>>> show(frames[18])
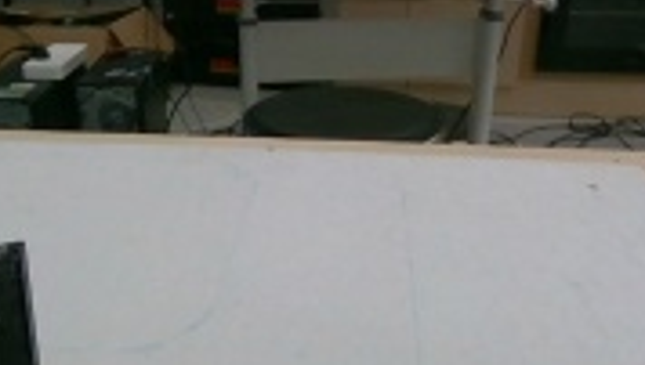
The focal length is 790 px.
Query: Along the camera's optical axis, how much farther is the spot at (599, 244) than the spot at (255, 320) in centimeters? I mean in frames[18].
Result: Estimated 6.1 cm.
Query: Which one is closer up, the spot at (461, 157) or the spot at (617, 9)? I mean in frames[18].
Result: It's the spot at (461, 157).
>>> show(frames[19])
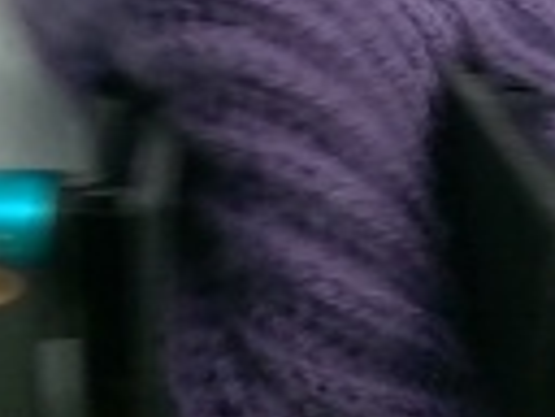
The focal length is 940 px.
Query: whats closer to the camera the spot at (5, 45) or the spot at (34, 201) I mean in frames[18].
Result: The spot at (34, 201) is closest.
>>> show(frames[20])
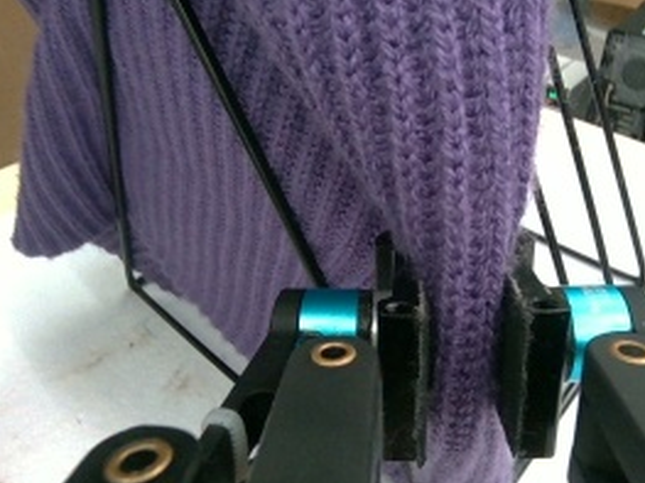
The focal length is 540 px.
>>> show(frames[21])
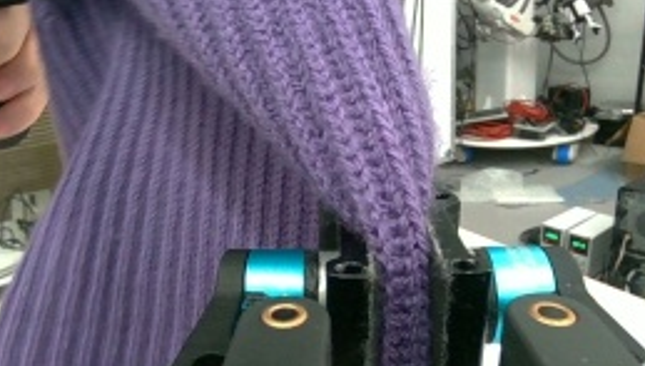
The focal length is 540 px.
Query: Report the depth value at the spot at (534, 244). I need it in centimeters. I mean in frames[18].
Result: It's about 33.5 cm away.
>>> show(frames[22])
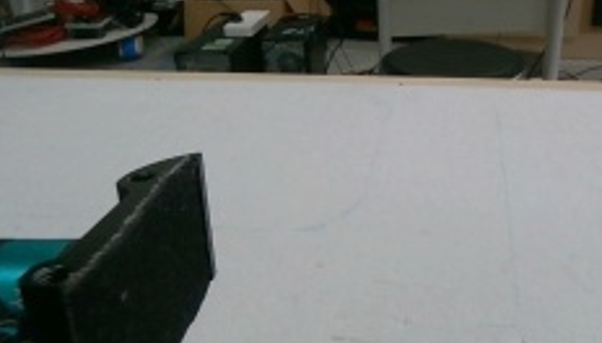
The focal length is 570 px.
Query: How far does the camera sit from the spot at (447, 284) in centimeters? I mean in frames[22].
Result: The spot at (447, 284) sits about 22.0 cm away.
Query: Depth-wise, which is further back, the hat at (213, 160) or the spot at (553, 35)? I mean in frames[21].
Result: The spot at (553, 35) lies farther out.
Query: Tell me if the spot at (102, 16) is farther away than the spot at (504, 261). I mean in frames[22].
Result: yes
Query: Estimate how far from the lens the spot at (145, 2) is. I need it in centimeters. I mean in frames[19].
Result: Estimated at 8.2 cm.
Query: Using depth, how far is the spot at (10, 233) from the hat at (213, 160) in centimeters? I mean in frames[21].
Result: About 229.1 cm.
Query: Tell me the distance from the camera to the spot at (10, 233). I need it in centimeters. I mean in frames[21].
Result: Estimated at 211.6 cm.
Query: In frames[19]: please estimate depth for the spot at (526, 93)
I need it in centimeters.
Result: Around 9.0 cm.
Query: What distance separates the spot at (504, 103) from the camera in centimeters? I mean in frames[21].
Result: Approximately 299.5 cm.
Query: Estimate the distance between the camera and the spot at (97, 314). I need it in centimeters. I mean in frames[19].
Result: It's 7.6 cm away.
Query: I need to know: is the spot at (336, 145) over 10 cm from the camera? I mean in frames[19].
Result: no
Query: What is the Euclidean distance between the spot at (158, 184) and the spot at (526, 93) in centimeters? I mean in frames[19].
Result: Roughly 3.7 cm in a straight line.
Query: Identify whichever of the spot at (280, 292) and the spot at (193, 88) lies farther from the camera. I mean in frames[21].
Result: The spot at (193, 88) sits farther back.
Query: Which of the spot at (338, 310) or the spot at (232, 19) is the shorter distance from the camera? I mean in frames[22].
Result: The spot at (338, 310), it seems.
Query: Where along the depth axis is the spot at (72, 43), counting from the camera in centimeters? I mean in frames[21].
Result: It's roughly 19.0 cm from the lens.
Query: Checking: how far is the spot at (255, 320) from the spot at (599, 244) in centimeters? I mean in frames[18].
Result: Roughly 15.4 cm.
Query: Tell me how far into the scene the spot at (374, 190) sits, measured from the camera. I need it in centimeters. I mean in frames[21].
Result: Looks like 9.5 cm.
